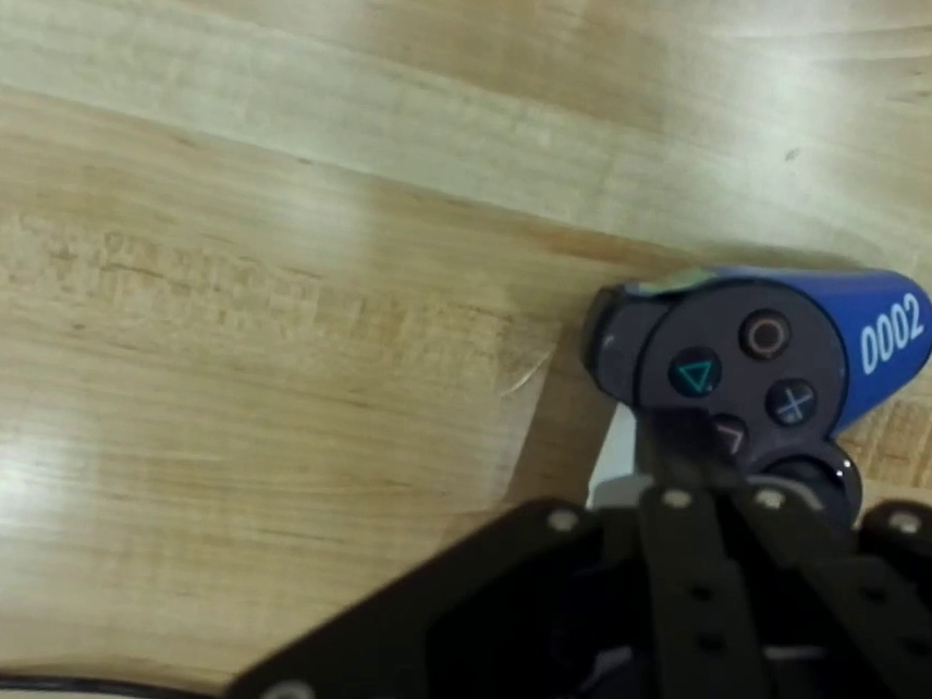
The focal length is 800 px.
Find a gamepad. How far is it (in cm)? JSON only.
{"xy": [779, 347], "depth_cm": 17.4}
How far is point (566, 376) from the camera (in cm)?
21.7
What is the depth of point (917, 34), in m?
0.203
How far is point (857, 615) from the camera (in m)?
0.092
